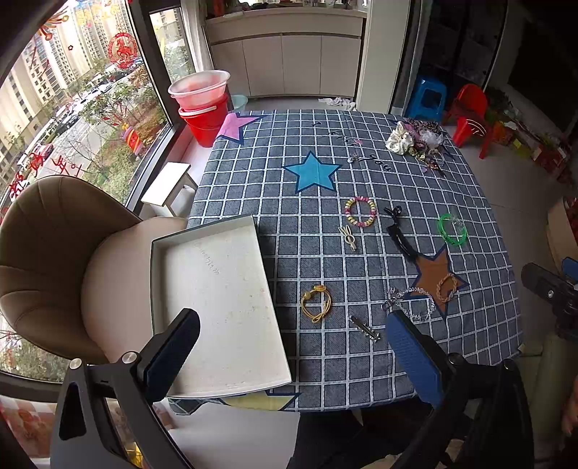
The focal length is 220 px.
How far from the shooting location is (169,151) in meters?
1.201

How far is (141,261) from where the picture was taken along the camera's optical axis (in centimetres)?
53.1

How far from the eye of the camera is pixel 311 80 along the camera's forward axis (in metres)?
1.415

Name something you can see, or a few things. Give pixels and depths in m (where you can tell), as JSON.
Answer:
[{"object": "checked tablecloth", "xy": [325, 360], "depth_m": 0.312}, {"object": "yellow cord bracelet", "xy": [316, 303]}, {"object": "white tray", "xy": [217, 281], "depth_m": 0.369}]

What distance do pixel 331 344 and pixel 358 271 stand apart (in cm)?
13.2

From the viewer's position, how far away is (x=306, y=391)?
289mm

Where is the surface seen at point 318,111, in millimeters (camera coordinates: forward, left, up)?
(603, -85, 423)

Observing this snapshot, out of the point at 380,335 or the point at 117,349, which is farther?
the point at 117,349

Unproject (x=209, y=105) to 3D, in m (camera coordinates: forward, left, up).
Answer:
(1.084, 0.495, 0.857)

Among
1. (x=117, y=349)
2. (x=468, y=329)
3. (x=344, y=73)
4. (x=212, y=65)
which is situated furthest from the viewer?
(x=344, y=73)

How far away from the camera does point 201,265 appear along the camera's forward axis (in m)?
0.384

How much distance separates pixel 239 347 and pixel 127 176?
3.896 ft

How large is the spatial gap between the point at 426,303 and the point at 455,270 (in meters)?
0.108

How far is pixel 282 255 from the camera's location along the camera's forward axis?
0.393 m

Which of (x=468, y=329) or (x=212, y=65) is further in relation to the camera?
(x=212, y=65)

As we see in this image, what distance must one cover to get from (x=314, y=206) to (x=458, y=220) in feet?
1.148

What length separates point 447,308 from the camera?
33.3 cm

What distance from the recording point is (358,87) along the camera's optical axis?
4.464 feet
